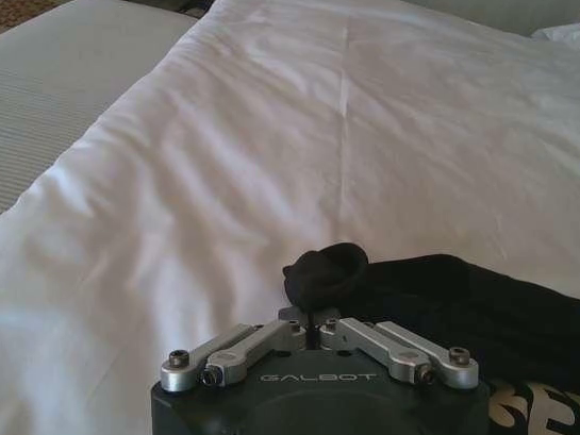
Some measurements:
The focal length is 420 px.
Input: please estimate depth for the spot at (80, 314)
Give it in cm. Answer in a sentence.
Output: It's 27.8 centimetres away.
Input: Depth comparison between the spot at (456, 156) and the T-shirt seen at (451, 310): which is farther? Answer in a sentence.
Output: The more distant is the spot at (456, 156).
Input: Say which is nearer to the lens: the spot at (353, 119) or the spot at (569, 13). Answer in a sentence.
Output: Pretty sure it's the spot at (353, 119).
Input: I'd like to know how much farther the spot at (43, 82) is than the spot at (196, 251) from where the camera is. Give it in cm. Tell me briefly.
Output: 49.5 centimetres.
Input: Depth of the spot at (461, 243) from the viewer? Give it in cm. Tell me briefly.
Output: Estimated at 42.6 centimetres.
